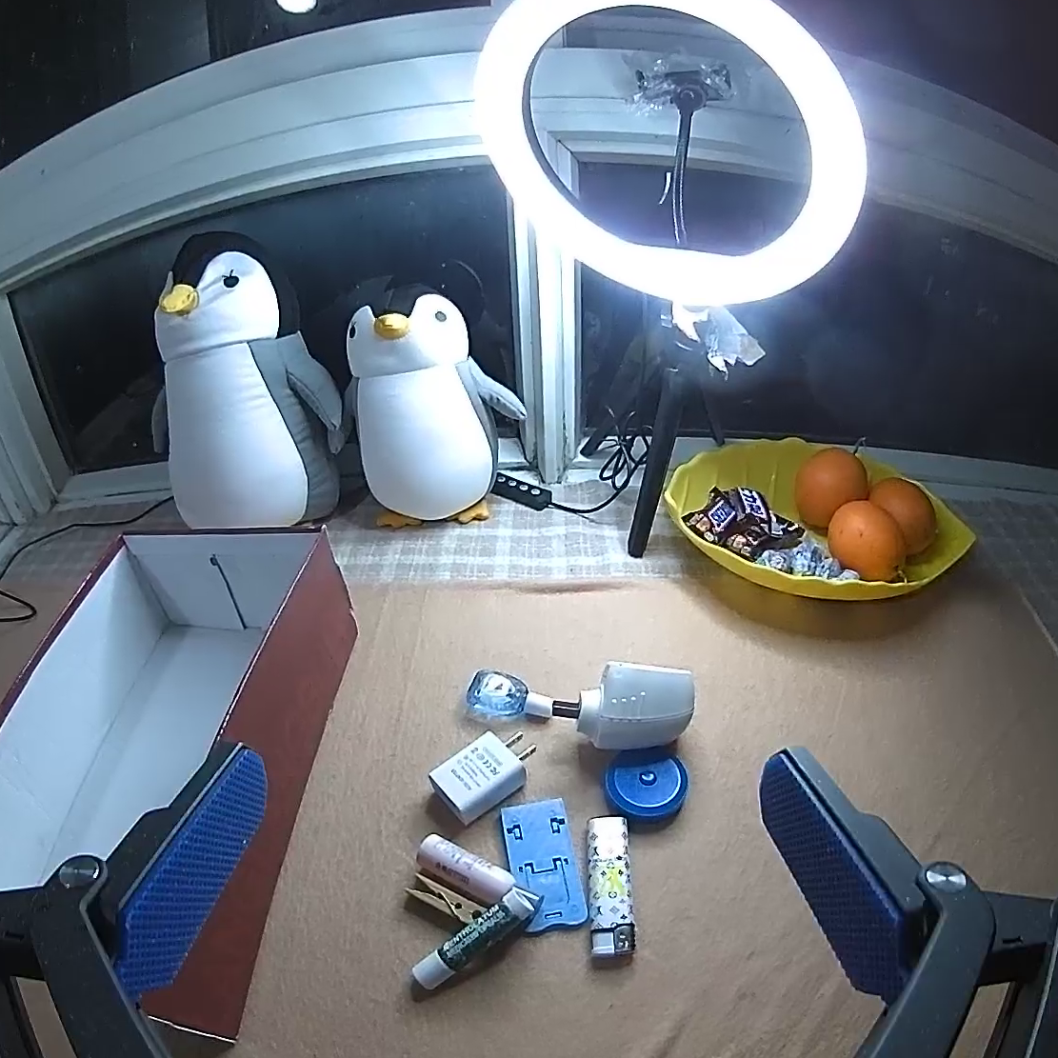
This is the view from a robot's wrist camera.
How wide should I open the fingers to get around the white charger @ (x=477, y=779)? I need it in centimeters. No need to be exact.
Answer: 4 centimeters.
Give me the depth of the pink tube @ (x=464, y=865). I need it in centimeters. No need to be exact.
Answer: 28 centimeters.
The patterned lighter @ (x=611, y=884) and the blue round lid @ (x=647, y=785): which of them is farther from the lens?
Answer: The blue round lid.
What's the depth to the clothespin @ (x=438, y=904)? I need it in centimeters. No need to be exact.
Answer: 28 centimeters.
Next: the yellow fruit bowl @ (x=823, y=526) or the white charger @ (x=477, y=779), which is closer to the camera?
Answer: The white charger.
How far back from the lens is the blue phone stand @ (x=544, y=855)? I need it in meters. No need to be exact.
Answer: 0.30 meters.
